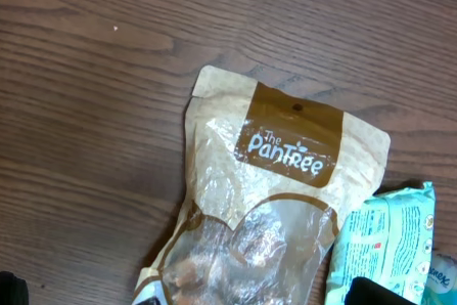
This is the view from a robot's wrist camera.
Would a right-to-left scan of this photo reach the teal packet seen at (383, 241) before the tan-and-brown snack pouch? -> Yes
In this photo, which edge of the tan-and-brown snack pouch faces toward the teal packet seen at (383, 241): left or right? -> Right
